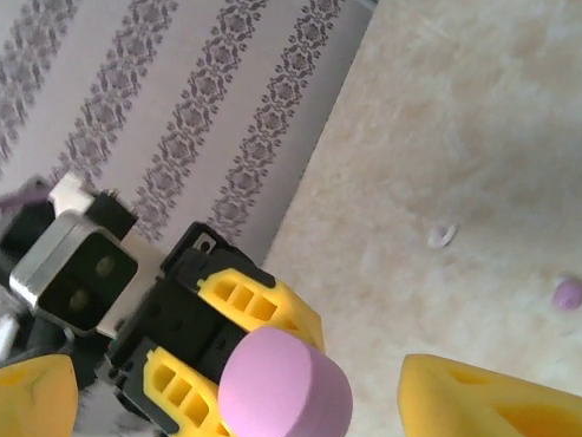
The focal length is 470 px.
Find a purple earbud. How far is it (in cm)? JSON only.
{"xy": [568, 293], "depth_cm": 34.1}
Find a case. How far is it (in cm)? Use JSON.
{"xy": [285, 395], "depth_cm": 15.2}
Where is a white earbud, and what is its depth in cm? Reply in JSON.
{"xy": [440, 234], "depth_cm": 47.6}
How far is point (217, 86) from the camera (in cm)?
80.5
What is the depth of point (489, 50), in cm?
52.4
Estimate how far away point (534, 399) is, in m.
0.07
